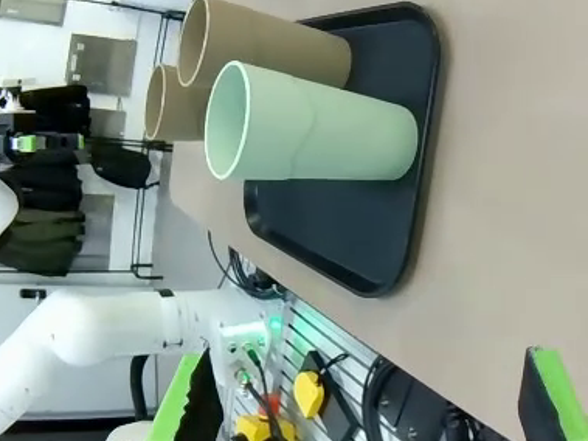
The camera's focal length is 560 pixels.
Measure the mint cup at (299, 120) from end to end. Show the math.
Physical size ≈ 17.2 cm
Endpoints: (205, 120), (415, 120)
Size in the image = 415 - 205 = 210 px
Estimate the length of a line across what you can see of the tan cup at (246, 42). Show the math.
Physical size ≈ 16.7 cm
Endpoints: (180, 42), (346, 42)
Size in the image = 346 - 180 = 166 px
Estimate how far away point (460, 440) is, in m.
0.556
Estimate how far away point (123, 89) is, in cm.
397.2
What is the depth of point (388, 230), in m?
0.496
